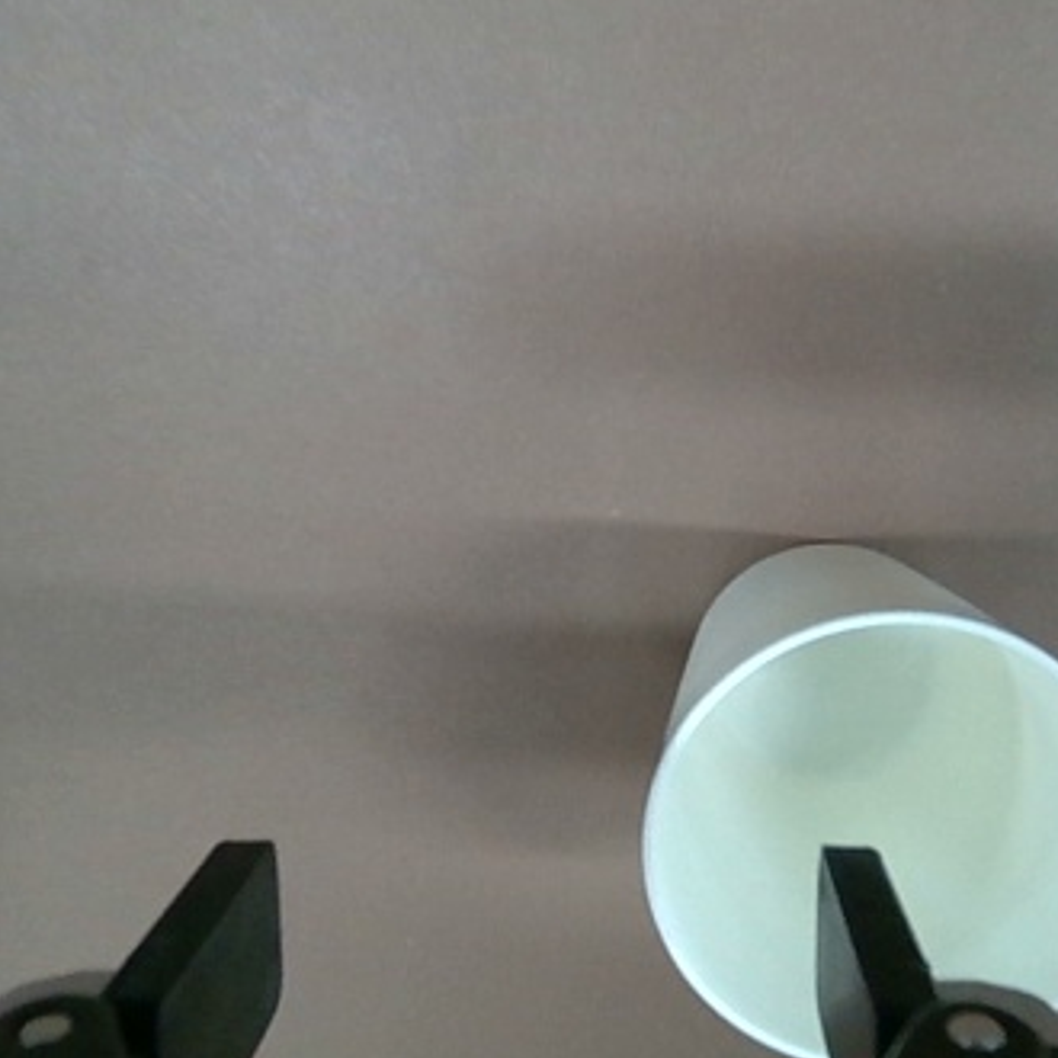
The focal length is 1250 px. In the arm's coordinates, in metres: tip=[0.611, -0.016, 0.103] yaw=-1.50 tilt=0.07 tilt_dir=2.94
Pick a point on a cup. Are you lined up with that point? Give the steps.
Cup: at (857, 710)
Going straight down, the gripper lands at: (584, 675)
Offset right in the image ≈ 0.059 m
Offset up in the image ≈ -0.007 m
Image right, in the arm's axes = (cos(yaw), sin(yaw)) = (cos(-1.50), sin(-1.50)) = (0.071, -0.997)
Image up, in the arm's axes = (-sin(yaw), cos(yaw)) = (0.997, 0.071)
Move = offset right × image right + offset up × image up = 0.059 × (0.071, -0.997) + (-0.007) × (0.997, 0.071) = (-0.003, -0.059) m
Target = tip + move = (0.611, -0.016) + (-0.003, -0.059) = (0.608, -0.075) m
Length of the move = √((-0.003)² + (-0.059)²) = 0.059 m
Lined up (within 0.02 m)? 0.059 ≥ 0.02, so no
